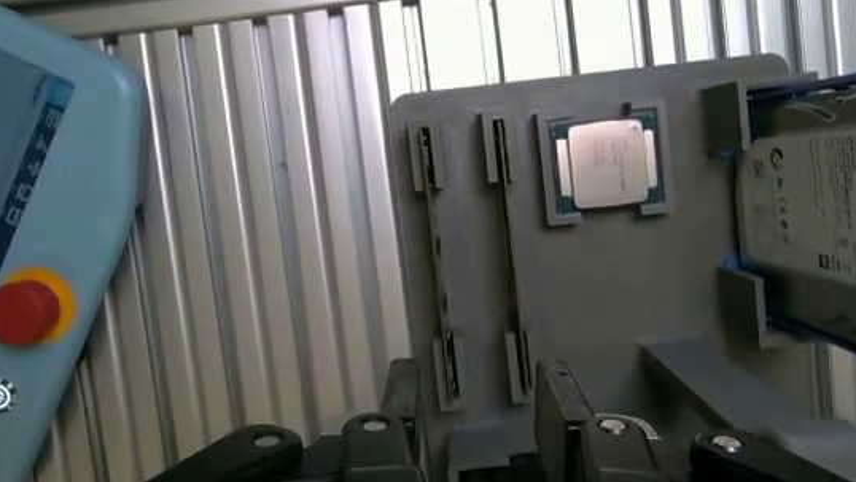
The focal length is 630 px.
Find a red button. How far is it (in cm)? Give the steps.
Pixel: (23, 309)
Opposite edges: (21, 282), (21, 345)
Size in pixels = 345 − 282 = 63 px
True size ≈ 2.9 cm
Depth = focal length × true size ÷ size in pixels = 630 × 2.9 ÷ 63 = 29.0 cm
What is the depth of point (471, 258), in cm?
32.7
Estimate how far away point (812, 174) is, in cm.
25.5
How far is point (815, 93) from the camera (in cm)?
25.8
